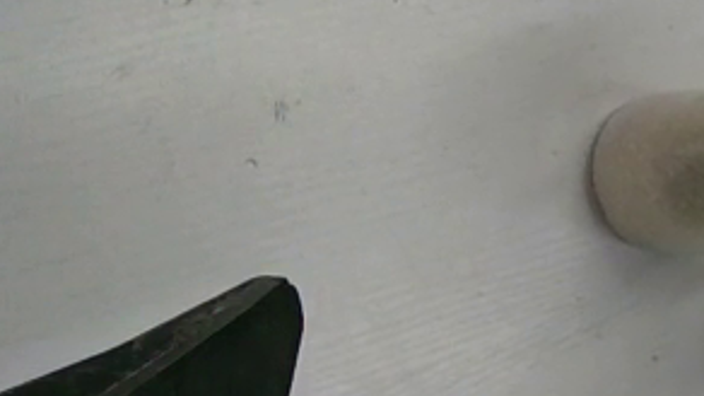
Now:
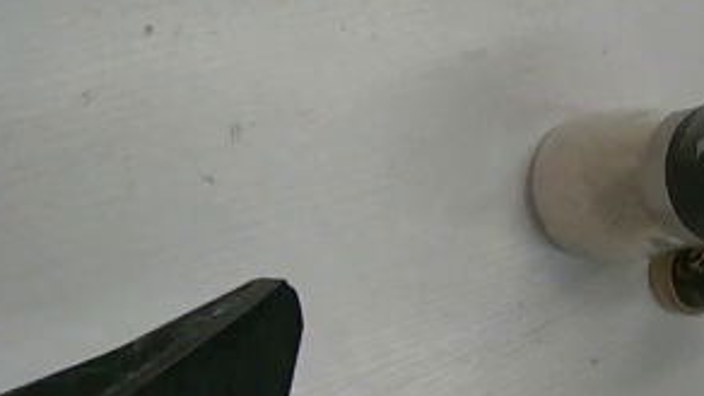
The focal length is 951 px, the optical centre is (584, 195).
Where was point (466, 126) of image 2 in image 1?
[524, 106]
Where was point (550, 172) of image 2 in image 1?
[614, 157]
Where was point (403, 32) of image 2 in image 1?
[459, 4]
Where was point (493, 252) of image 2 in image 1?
[550, 241]
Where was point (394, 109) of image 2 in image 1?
[448, 88]
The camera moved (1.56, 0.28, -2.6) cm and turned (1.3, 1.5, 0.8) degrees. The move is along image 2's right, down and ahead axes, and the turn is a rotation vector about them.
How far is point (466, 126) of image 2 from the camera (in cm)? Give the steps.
Same point in image 1: (524, 106)
Lens distortion: small
With the camera's turn undone = (524, 106) rotated by (-1.3, -1.5, -0.8) degrees = (498, 129)
Shift in x = 498 - 466 = 32 px
Pixels from centre = 498 - 584 = -86 px
Depth = (focal length · move right - pixels from centre · move ahead) / shift = (951 · 1.56 - (-86) · (-2.6)) / 32 = (1483.56 - 223.6) / 32 = 1259.96 / 32 = 39.4 cm
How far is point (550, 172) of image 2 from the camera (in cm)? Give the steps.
Same point in image 1: (614, 157)
Lens distortion: small
With the camera's turn undone = (614, 157) rotated by (-1.3, -1.5, -0.8) degrees = (589, 178)
Shift in x = 589 - 550 = 39 px
Pixels from centre = 589 - 584 = 5 px
Depth = (focal length · move right - pixels from centre · move ahead) / shift = (951 · 1.56 - 5 · (-2.6)) / 39 = (1483.56 - (-13)) / 39 = 1496.56 / 39 = 38.4 cm
